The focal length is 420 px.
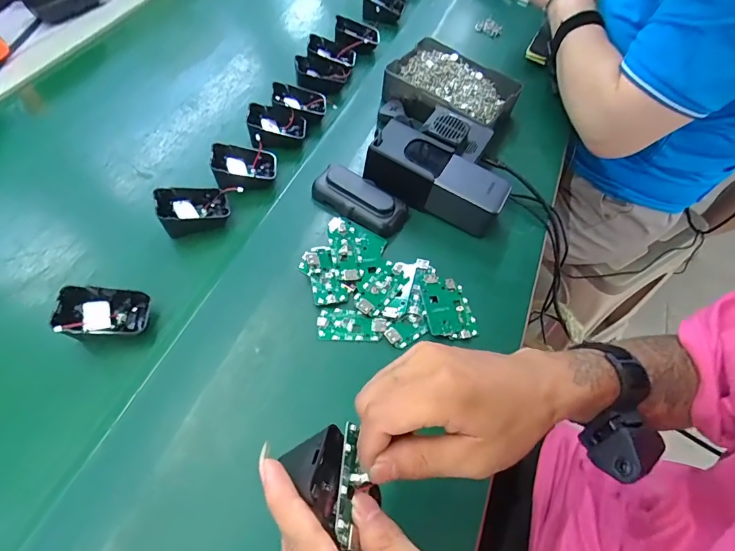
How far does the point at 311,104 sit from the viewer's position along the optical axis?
1.807ft

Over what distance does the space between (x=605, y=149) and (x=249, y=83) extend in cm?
49.2

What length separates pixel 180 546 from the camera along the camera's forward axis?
304mm

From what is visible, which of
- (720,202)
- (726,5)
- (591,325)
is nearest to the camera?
(726,5)

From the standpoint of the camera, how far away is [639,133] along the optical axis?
495 millimetres

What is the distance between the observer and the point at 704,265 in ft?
4.58

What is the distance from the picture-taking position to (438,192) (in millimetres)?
445

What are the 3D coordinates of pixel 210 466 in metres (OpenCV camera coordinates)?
(-0.122, 0.148, 0.327)

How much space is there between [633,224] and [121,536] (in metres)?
0.74

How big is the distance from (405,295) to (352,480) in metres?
0.21

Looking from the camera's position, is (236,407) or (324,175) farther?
(324,175)

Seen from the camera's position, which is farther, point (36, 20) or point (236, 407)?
point (36, 20)

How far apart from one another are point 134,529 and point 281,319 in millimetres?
191

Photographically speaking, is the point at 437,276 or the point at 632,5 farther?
the point at 632,5

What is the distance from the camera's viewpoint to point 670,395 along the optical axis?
0.32 meters

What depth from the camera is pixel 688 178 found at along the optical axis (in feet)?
1.94

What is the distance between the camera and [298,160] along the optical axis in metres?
0.53

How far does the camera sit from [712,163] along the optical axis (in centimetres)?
57.3

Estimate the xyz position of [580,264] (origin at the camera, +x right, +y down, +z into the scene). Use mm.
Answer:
(399, -20, 763)

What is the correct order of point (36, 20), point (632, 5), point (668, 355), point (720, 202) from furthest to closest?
point (720, 202), point (36, 20), point (632, 5), point (668, 355)

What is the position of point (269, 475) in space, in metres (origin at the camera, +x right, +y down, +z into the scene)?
(-0.047, 0.097, 0.204)

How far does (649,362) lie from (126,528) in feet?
1.34

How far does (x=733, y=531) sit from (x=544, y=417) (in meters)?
0.18
